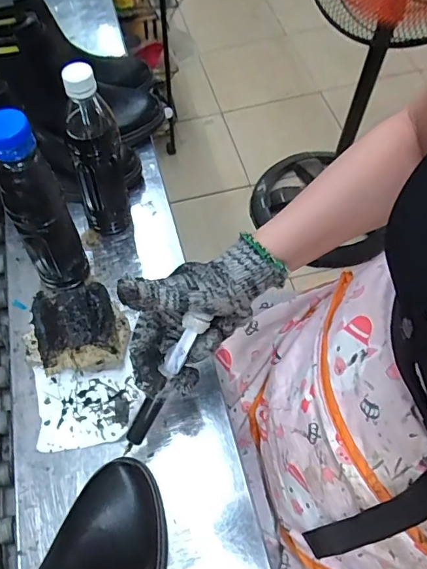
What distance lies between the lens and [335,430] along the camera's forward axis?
0.36 metres

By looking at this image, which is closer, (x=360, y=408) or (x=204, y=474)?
(x=360, y=408)

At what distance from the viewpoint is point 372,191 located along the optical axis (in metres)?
0.41

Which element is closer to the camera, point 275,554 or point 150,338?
point 150,338

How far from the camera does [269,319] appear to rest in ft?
1.74

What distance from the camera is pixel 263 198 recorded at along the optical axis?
1.52 m

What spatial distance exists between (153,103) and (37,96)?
166mm

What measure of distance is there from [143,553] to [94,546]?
1.87 inches

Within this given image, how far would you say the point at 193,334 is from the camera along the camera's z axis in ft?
1.29

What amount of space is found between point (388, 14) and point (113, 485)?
105.5 centimetres

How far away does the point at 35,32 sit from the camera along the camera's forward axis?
0.57 metres

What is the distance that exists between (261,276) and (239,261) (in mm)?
23

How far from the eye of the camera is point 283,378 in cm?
45.1

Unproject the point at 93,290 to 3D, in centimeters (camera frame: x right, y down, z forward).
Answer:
(-12.7, 0.7, 46.5)

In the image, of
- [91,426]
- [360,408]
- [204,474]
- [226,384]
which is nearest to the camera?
[360,408]

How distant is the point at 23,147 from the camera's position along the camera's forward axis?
392mm

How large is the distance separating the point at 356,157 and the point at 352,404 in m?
0.21

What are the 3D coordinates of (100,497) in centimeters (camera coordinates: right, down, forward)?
(-10.0, 18.9, 38.2)

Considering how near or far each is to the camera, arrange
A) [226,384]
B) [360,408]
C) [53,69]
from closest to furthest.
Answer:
[360,408]
[226,384]
[53,69]

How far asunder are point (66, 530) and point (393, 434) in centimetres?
26.8

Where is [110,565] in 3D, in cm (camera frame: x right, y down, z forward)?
(-8.5, 23.4, 35.6)

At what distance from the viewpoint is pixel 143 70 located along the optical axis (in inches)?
28.19

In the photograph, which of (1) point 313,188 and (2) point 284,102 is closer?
(1) point 313,188
